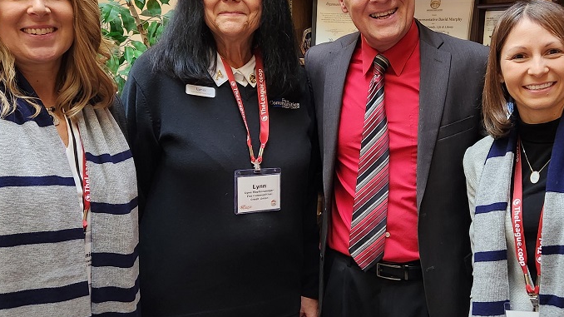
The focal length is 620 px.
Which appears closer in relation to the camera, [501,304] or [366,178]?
[501,304]

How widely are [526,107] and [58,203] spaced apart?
1.05m

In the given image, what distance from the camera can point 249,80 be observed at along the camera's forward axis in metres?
1.68

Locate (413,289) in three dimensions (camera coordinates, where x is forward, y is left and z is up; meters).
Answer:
(1.60, -0.34, -0.34)

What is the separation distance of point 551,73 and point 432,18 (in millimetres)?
985

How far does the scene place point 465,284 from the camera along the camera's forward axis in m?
1.58

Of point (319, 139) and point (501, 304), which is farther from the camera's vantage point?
point (319, 139)

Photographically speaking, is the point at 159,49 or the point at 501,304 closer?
the point at 501,304

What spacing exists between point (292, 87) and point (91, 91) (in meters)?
0.53

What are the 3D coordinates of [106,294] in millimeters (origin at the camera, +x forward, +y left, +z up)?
(1469, 399, -312)

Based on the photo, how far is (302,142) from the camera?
67.8 inches

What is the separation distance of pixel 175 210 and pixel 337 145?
0.47 metres

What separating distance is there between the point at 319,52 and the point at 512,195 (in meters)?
0.76

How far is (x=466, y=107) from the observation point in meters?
1.62

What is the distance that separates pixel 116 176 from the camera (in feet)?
4.81

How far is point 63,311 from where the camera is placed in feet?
4.52

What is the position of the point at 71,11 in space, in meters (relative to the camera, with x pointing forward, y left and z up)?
(1.39, 0.46, 0.32)

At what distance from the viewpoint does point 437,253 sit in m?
1.56

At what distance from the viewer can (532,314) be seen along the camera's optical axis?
136 cm

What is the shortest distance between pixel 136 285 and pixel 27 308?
27 cm

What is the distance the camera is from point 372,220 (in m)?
1.61
